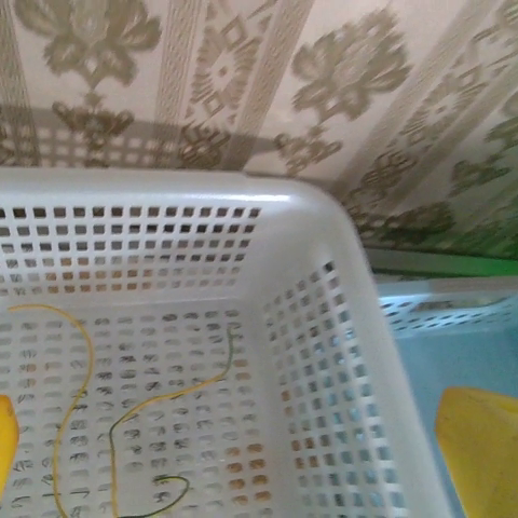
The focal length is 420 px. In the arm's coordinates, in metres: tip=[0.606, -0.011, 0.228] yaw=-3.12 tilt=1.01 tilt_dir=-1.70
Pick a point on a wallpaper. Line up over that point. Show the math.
Wallpaper: pixel (413, 108)
Where the gripper would land: (152, 474)
Gap right in the image ~ 0.136 m
Gap up in the image ~ 0.194 m
Image right, in the arm's axes = (cos(yaw), sin(yaw)) = (cos(-3.12), sin(-3.12)) = (-1.000, -0.022)
Image up, in the arm's axes = (-sin(yaw), cos(yaw)) = (0.022, -1.000)
Move = gap right * image right + gap up * image up = 0.136 * (-1.000, -0.022) + 0.194 * (0.022, -1.000) = (-0.132, -0.197) m
New position = tip + move = (0.606, -0.011) + (-0.132, -0.197) = (0.474, -0.208) m
Distance to move = sqrt((-0.132)**2 + (-0.197)**2) = 0.237 m
Lined up before the move (within 0.02 m)? 0.237 >= 0.02, so no
